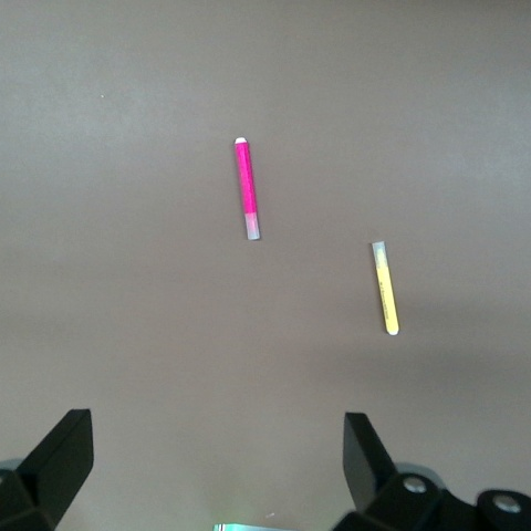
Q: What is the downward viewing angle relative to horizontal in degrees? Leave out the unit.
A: 80
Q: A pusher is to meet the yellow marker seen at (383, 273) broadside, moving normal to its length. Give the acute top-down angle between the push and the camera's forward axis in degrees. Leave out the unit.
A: 78
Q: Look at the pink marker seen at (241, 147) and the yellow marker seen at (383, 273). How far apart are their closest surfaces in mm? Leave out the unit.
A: 153
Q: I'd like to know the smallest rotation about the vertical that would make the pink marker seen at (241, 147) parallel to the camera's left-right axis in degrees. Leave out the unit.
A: 83
